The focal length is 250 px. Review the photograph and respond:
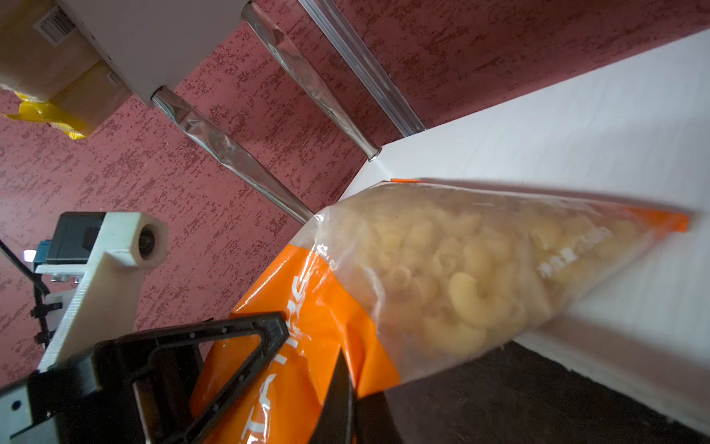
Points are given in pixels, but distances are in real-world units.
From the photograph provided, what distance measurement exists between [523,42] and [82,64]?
1.545ft

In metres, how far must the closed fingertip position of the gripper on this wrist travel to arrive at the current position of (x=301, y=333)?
0.046

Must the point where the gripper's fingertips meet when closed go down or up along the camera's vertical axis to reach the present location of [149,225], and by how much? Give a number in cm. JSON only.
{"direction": "up", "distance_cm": 4.4}

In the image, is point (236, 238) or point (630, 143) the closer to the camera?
point (630, 143)

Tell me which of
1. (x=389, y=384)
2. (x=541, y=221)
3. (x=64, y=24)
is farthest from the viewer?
(x=64, y=24)

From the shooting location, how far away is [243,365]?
0.446 ft

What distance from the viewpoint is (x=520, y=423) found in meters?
0.149

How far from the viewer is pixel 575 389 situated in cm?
14.2

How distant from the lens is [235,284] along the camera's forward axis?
45.5 centimetres

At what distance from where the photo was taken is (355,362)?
0.079 meters

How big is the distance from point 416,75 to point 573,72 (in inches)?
9.25

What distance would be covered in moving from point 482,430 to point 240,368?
156 mm

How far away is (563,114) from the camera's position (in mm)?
184

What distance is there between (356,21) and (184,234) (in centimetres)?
46.7

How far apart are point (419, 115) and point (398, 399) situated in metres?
0.501

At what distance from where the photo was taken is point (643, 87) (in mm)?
151

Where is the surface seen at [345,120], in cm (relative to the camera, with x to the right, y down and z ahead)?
(-0.8, -14.6, 40.8)

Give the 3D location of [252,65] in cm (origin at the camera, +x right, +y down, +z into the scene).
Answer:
(-17.4, -24.9, 44.1)

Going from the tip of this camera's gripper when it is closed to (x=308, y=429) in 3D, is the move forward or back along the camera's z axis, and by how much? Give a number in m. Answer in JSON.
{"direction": "forward", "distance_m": 0.017}

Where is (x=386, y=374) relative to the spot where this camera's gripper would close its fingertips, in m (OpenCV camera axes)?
(0.012, -0.005, -0.019)

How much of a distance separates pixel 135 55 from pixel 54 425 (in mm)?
275

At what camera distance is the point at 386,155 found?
0.400 meters

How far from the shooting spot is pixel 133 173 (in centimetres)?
38.3

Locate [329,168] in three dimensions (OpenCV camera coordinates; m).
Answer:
(-0.044, -0.091, 0.515)

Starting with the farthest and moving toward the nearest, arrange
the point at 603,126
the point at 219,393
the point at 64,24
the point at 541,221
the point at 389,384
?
the point at 64,24 → the point at 603,126 → the point at 219,393 → the point at 541,221 → the point at 389,384

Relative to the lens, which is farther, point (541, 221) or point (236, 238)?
point (236, 238)
